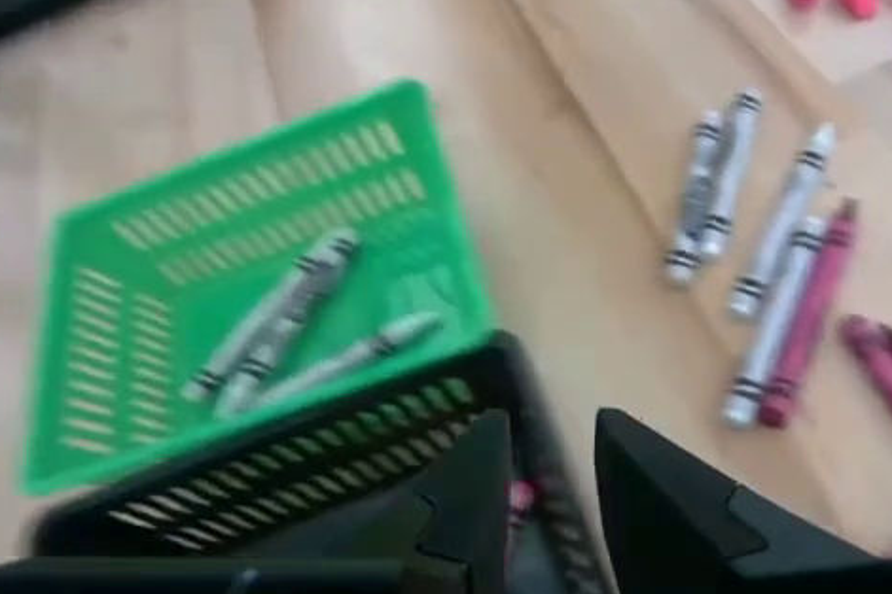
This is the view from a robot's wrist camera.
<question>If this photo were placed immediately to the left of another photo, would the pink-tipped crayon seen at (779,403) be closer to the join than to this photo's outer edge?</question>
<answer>yes</answer>
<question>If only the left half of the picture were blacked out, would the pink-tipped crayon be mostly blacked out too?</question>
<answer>no</answer>
